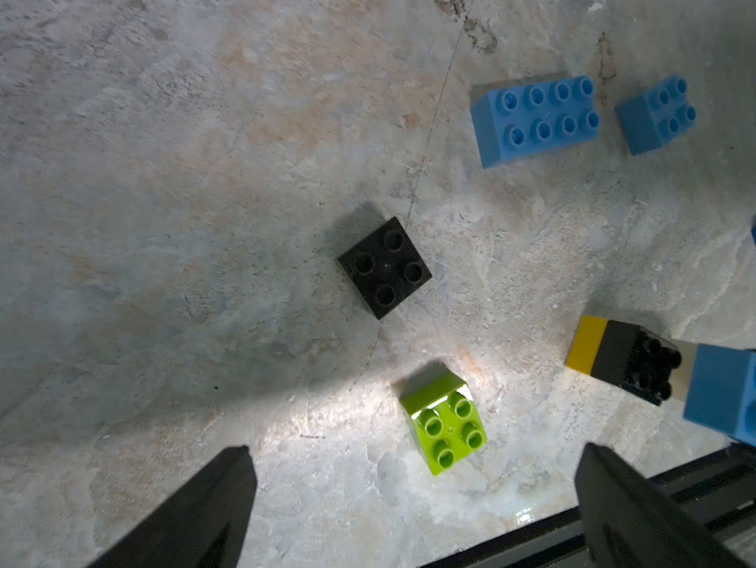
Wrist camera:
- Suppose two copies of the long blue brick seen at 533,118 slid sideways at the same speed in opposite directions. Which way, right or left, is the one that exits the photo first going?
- right
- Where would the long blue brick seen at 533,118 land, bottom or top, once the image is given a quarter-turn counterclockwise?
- top
